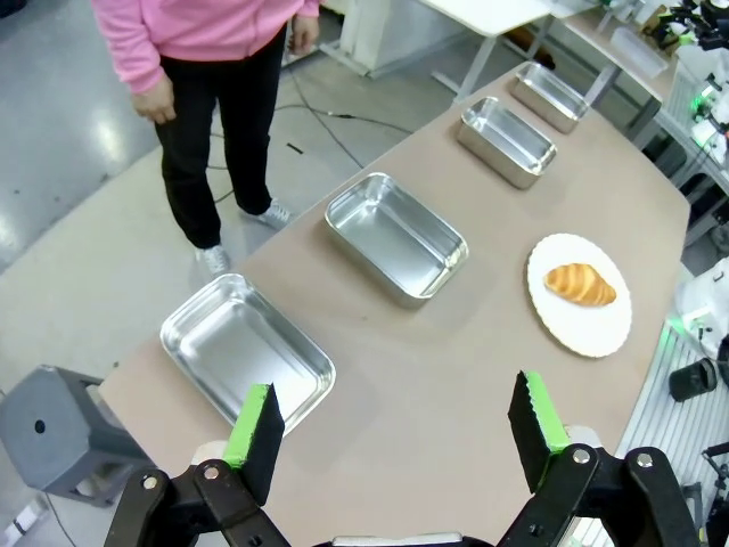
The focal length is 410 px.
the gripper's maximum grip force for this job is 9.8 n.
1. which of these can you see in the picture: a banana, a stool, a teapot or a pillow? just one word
stool
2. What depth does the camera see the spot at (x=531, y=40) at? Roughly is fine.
around 106 inches
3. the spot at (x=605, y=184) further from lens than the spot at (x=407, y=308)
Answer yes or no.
yes
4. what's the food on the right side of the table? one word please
croissant
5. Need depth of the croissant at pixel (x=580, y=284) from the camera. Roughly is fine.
around 23 inches
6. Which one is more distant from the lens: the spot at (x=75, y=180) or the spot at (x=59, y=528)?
the spot at (x=75, y=180)
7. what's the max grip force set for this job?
the max grip force is 9.8 n.
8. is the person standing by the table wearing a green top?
no, the top they're wearing is pink.
